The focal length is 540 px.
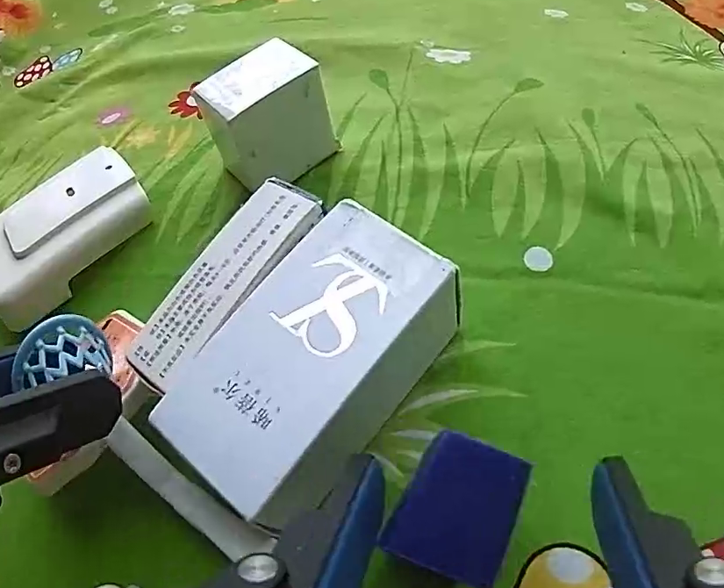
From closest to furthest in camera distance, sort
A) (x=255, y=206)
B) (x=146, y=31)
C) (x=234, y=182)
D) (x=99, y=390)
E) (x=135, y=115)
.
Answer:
(x=99, y=390), (x=255, y=206), (x=234, y=182), (x=135, y=115), (x=146, y=31)

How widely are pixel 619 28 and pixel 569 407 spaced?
0.703 ft

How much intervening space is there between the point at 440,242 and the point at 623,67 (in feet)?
0.454

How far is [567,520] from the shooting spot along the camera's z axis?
132 mm

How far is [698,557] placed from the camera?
67 millimetres

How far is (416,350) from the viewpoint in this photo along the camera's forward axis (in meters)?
0.146

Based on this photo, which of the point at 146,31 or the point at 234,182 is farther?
the point at 146,31

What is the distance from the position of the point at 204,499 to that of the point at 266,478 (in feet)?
0.122

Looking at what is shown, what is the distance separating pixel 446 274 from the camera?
0.137 meters

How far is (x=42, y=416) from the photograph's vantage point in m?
0.113

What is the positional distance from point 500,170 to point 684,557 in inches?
6.20

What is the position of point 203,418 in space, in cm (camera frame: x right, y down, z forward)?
(-4.1, 3.0, 13.0)

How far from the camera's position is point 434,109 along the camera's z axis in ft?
0.728

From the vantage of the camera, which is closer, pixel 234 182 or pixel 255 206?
pixel 255 206

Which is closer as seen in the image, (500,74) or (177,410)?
(177,410)

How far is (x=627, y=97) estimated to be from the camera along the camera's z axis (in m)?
0.211

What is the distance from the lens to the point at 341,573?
82 mm

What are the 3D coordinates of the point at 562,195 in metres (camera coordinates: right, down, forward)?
(0.072, -0.037, 0.187)

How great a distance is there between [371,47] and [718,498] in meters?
0.248

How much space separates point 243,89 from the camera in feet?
0.593

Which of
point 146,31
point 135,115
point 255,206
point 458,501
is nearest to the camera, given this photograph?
point 458,501

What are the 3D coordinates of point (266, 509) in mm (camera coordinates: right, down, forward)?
(-24, 49, 119)

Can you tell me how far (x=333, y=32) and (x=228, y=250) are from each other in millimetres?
172
